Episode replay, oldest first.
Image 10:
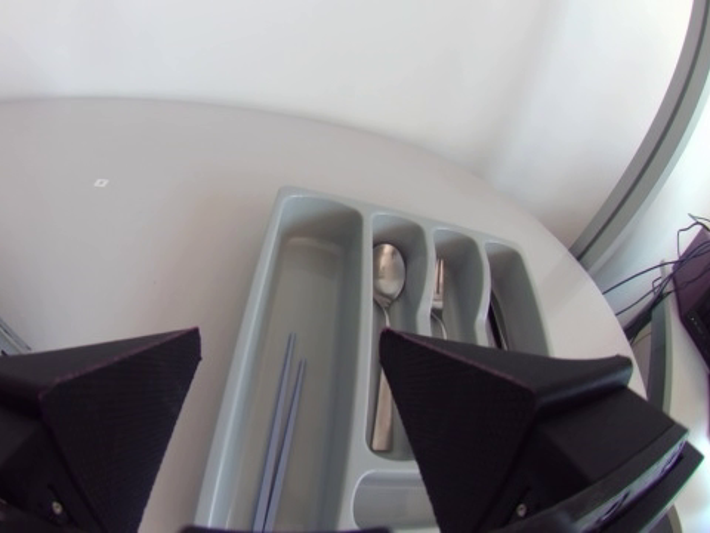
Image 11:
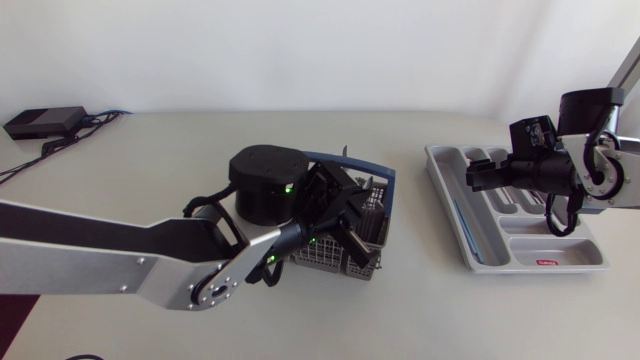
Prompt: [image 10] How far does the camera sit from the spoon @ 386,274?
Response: 0.328 m.

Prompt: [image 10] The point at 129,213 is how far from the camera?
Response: It's roughly 0.312 m from the lens.

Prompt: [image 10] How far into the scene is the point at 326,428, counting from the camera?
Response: It's 0.234 m away.

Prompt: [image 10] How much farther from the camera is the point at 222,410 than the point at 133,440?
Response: By about 0.125 m.

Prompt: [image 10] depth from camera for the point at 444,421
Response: Its depth is about 0.074 m.

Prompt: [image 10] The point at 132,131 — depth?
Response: Its depth is about 0.413 m.

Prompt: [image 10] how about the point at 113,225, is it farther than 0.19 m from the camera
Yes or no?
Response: yes

